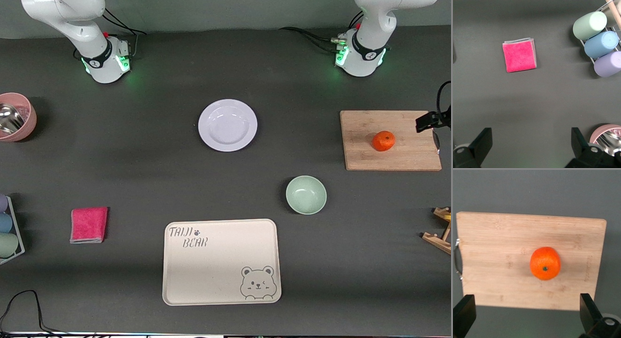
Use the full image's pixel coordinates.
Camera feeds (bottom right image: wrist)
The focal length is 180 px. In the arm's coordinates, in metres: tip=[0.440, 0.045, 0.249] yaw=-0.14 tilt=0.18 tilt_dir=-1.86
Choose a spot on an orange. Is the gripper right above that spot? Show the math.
Orange: at (544, 263)
Spot straight below the gripper: (537, 235)
Gap right in the picture ≈ 0.015 m
Gap up in the picture ≈ -0.044 m
Picture right, in the arm's axes = (cos(yaw), sin(yaw)) = (cos(-0.14), sin(-0.14)) = (0.990, -0.140)
Picture up, in the arm's axes = (-sin(yaw), cos(yaw)) = (0.140, 0.990)
Move = gap right * picture right + gap up * picture up = 0.015 * (0.990, -0.140) + (-0.044) * (0.140, 0.990) = (0.009, -0.046) m
Goal = tip + move = (0.440, 0.045) + (0.009, -0.046) = (0.449, -0.001) m
Distance to move = sqrt(0.009^2 + (-0.046)^2) = 0.047 m
Lined up (within 0.02 m)? 0.047 >= 0.02, so no
